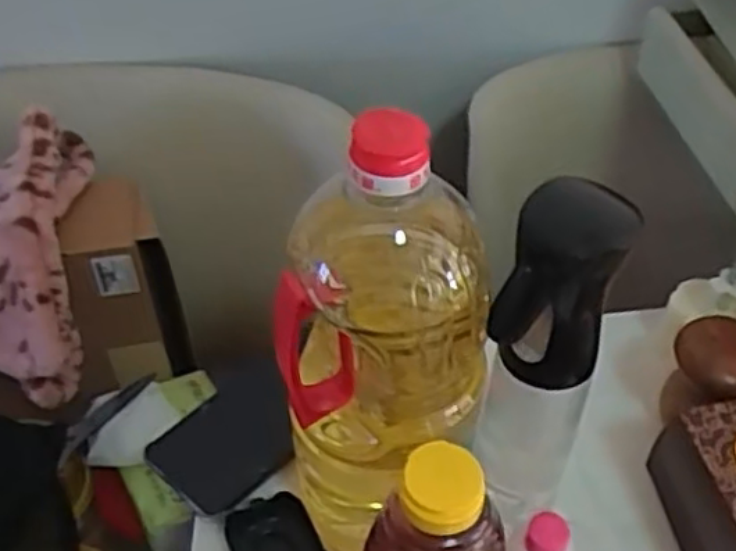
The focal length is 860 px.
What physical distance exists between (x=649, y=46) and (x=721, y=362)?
328 millimetres

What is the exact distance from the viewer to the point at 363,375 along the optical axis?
47.4 cm

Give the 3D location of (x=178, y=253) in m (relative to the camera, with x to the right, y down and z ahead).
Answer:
(-0.198, -0.023, 0.895)

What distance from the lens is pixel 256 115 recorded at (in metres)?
0.758

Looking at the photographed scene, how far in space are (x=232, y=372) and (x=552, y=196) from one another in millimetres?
564

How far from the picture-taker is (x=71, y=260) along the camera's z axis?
0.664 m

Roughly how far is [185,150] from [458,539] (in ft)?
1.693

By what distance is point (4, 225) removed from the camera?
631mm

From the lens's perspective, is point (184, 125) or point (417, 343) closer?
point (417, 343)

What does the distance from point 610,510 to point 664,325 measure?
16.6 centimetres

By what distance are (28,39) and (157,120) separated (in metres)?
0.159

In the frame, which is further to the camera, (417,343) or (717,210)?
(717,210)

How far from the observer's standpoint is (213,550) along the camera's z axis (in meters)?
0.524

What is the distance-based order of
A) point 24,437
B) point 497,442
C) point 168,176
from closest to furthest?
point 497,442 → point 24,437 → point 168,176

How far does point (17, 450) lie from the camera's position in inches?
25.60

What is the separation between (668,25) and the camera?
716 mm

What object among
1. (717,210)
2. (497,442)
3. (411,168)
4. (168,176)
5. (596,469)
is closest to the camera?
(411,168)

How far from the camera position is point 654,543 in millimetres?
544

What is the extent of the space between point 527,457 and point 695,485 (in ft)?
0.318

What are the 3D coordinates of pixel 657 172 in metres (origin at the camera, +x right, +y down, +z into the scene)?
(0.248, -0.088, 0.743)

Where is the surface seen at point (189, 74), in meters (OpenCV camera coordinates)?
(-0.156, -0.176, 0.756)

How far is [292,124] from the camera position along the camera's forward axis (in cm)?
75.6

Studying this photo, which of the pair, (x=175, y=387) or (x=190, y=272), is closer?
(x=175, y=387)
